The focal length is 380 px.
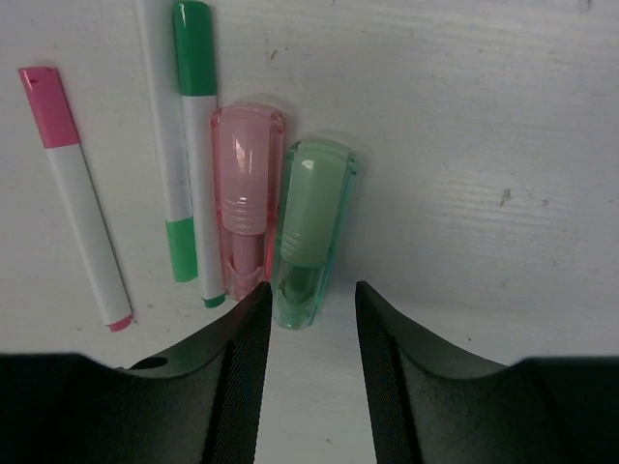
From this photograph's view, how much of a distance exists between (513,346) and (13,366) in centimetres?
18.3

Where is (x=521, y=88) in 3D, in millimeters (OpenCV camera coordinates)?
(70, -51, 128)

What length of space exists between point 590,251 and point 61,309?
0.252m

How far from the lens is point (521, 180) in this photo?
0.141 meters

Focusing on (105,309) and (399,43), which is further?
(105,309)

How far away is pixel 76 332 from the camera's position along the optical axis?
207 millimetres

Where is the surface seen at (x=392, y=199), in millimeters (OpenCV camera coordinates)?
(30, -15, 151)

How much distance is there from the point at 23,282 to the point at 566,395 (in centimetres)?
24.1

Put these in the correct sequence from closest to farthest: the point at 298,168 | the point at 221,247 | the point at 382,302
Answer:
the point at 382,302
the point at 298,168
the point at 221,247

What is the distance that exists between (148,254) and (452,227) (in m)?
0.136

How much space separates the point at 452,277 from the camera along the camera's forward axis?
161 millimetres

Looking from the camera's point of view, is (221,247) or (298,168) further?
(221,247)

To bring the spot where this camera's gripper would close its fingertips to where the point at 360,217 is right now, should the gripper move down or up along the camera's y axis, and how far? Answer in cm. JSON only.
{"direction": "up", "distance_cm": 2.6}

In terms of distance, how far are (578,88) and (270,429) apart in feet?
0.708

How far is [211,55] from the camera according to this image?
5.31 inches

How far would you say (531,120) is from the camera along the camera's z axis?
0.433 feet

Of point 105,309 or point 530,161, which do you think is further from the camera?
point 105,309

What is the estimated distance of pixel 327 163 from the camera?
13.7cm

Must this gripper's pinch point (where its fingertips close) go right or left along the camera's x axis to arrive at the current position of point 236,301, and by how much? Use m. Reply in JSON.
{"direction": "left", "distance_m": 0.037}

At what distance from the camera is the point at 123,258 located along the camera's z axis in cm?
18.1

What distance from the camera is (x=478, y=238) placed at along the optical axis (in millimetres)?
152

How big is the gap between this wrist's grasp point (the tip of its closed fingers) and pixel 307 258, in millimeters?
10

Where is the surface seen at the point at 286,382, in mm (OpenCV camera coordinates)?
(-16, 76, 199)

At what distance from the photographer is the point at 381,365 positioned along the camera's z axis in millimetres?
88

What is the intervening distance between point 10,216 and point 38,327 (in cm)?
6.7

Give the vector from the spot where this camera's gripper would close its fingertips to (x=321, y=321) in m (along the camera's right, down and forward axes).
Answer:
(0.003, 0.021, 0.030)

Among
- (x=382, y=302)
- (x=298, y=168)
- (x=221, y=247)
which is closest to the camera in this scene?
(x=382, y=302)
